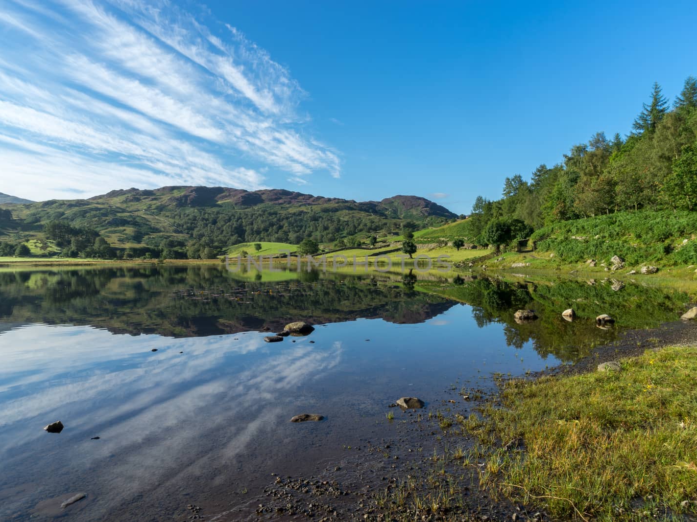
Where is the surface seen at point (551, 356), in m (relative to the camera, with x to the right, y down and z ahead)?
(12.23, 5.81, 21.57)

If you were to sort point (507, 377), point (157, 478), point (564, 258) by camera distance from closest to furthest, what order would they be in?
point (157, 478)
point (507, 377)
point (564, 258)

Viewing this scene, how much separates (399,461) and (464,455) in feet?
6.59

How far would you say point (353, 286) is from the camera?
67.6 m

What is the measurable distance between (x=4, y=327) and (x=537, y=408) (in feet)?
140

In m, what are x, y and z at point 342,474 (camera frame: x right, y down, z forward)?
(-0.19, 6.15, 9.99)

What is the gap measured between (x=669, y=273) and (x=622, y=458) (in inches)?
2345

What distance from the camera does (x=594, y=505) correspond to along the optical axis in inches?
313

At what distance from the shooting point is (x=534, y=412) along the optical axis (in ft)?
42.9

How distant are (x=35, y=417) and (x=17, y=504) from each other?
6.73 meters

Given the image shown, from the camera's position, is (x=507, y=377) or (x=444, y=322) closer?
(x=507, y=377)

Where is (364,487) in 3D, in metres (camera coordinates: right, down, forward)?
(0.39, 6.05, 9.27)

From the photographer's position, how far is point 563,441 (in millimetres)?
10707

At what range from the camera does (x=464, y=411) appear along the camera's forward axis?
14.1m

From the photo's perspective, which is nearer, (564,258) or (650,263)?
(650,263)

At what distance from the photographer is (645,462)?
9073mm

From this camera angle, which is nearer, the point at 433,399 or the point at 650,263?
the point at 433,399

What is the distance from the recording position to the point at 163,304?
45.1 metres

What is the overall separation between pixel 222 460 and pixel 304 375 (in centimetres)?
825

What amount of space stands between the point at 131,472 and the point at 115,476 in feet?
1.37

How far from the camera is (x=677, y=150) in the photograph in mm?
73789

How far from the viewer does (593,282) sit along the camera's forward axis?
57253mm

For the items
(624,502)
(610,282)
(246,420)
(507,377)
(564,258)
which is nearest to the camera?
(624,502)
